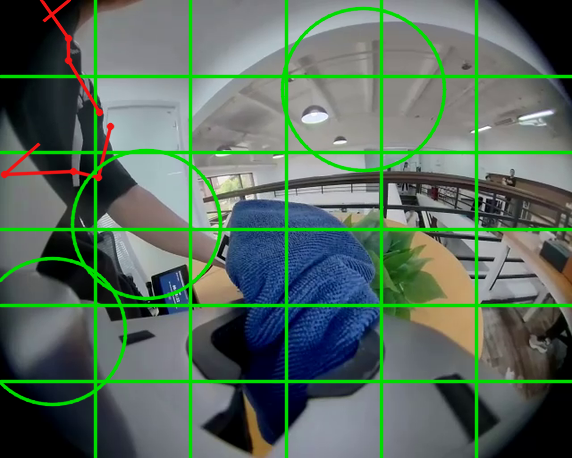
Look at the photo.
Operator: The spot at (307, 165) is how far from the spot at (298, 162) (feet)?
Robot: 1.5 feet
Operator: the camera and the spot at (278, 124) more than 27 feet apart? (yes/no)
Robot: No
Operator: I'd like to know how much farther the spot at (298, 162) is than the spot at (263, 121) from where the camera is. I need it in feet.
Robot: 6.8 feet
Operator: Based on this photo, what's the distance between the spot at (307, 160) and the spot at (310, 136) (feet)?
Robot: 3.6 feet
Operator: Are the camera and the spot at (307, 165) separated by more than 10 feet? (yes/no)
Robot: Yes
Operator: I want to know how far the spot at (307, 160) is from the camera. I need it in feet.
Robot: 19.1 feet
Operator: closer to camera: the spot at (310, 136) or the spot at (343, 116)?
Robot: The spot at (343, 116)
